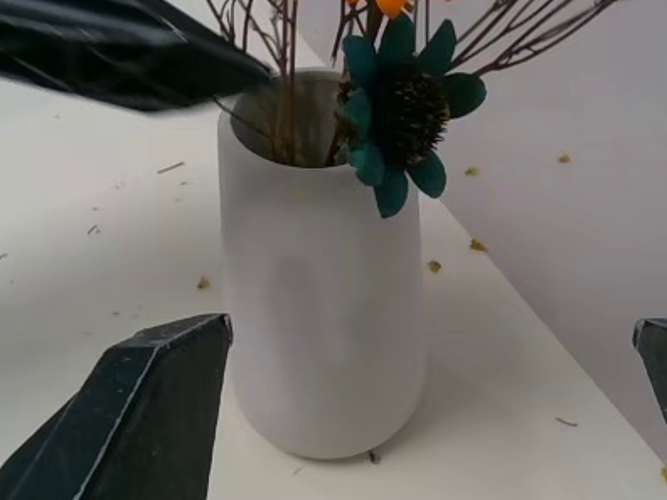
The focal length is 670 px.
The camera's distance to the point at (381,458) comes out to 269 mm.
The point at (309,465) sits 267 mm from the camera.
Depth-wise, of the point at (78,61) and the point at (371,450), the nearer is the point at (78,61).
The point at (309,465) and the point at (381,458) are 30 mm apart.
In the comparison between the point at (541,394) and the point at (320,371), the closer to the camera is the point at (320,371).
The camera's distance to the point at (657,303) comes out to 329 mm.
